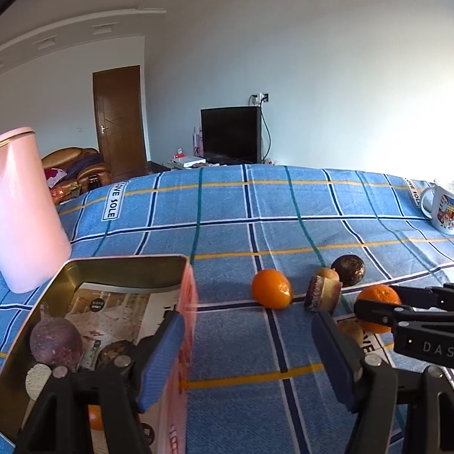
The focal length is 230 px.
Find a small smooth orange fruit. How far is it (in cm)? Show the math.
Location: (271, 289)
Edge pixels: (251, 289), (291, 289)
Apparent size = 291 - 251 = 40 px
Real size ~ 3.7 cm
Depth = focal length * real size / apparent size = 230 * 3.7 / 40 = 21.3 cm
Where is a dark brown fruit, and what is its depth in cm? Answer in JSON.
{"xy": [348, 267], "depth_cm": 23.1}
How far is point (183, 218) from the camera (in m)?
0.342
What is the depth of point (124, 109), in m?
3.108
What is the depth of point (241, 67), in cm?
143.3
